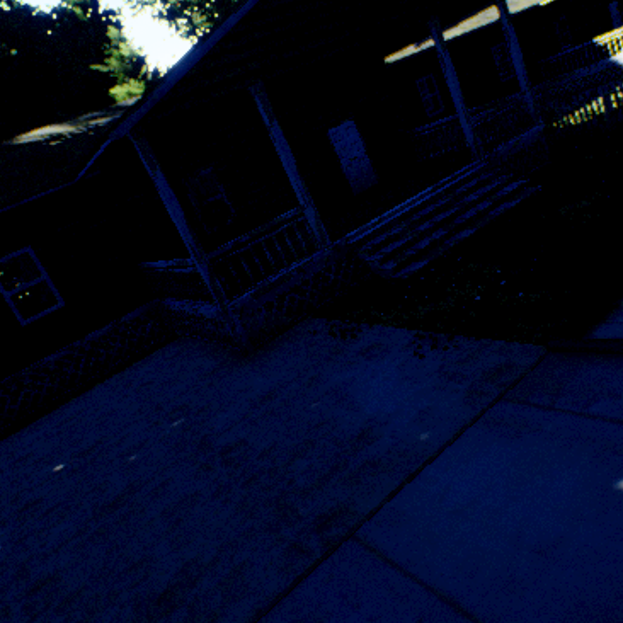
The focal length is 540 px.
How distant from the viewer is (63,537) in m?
7.10

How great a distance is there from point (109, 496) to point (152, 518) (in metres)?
1.34

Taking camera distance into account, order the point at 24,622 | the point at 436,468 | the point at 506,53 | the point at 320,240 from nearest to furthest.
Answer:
1. the point at 436,468
2. the point at 24,622
3. the point at 320,240
4. the point at 506,53

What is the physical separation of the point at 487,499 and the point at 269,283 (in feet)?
22.1

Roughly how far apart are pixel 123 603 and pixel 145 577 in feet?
0.95

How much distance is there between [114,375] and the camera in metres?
13.5

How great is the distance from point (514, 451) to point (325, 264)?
6994 millimetres

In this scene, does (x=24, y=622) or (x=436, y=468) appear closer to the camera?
(x=436, y=468)

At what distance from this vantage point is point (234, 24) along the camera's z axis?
940 centimetres

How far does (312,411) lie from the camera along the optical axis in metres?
7.28

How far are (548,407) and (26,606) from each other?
5.81 m

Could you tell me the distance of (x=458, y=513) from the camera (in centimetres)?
444

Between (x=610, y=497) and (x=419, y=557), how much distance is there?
147 centimetres

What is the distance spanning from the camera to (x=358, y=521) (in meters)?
4.93

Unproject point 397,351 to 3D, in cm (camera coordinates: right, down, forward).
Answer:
(126, 57, 782)

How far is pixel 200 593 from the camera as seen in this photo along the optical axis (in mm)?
5013

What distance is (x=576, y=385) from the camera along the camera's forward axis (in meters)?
5.26

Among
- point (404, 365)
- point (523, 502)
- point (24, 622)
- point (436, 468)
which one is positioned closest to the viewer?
point (523, 502)

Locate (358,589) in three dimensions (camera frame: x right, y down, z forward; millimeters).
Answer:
(368, 2119, 4207)

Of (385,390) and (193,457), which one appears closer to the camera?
(385,390)

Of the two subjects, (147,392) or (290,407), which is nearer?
(290,407)

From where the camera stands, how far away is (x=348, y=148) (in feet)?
56.3

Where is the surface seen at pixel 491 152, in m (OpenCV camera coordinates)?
(4.55, -4.02, 13.40)
